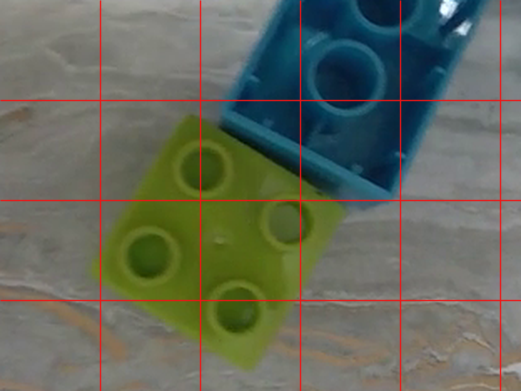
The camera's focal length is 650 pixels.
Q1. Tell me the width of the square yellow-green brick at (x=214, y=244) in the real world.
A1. 3.1 centimetres

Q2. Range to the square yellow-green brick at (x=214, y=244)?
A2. 10.6 centimetres

